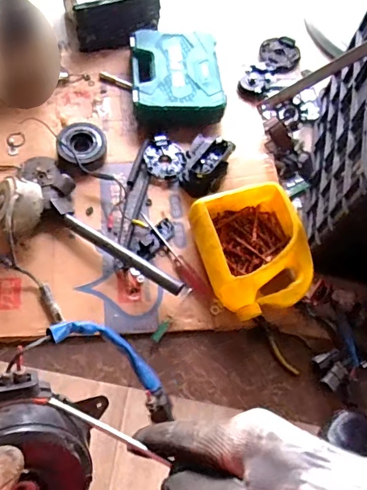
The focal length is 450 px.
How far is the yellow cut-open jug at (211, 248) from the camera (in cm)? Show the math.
Edges: (239, 187), (279, 309)
True span ≈ 22.9 cm
Span in the image = sqrt((279 - 239)^2 + (309 - 187)^2) = 128 px
Depth = focal length * true span / span in the image = 450 * 22.9 / 128 = 80.5 cm
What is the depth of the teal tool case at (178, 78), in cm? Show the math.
Edges: (176, 33), (176, 126)
True span ≈ 21.2 cm
Span in the image = 126 - 33 = 93 px
Depth = focal length * true span / span in the image = 450 * 21.2 / 93 = 102.6 cm
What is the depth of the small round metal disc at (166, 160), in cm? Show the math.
Edges: (164, 134), (164, 180)
True span ≈ 9.5 cm
Span in the image = 180 - 134 = 46 px
Depth = focal length * true span / span in the image = 450 * 9.5 / 46 = 92.9 cm
